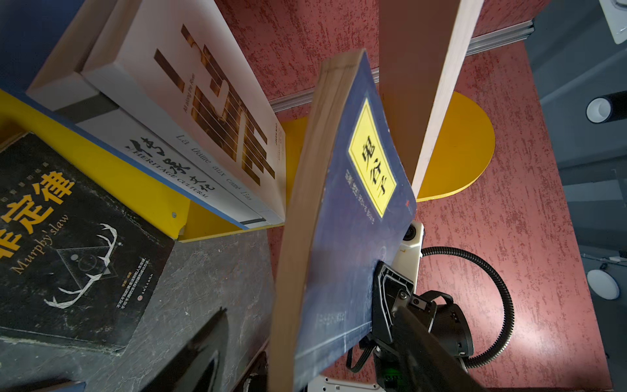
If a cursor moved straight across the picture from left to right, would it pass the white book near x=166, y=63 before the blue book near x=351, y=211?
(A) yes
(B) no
(A)
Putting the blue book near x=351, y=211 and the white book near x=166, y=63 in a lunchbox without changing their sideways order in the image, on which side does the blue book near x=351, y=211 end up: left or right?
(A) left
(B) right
(B)
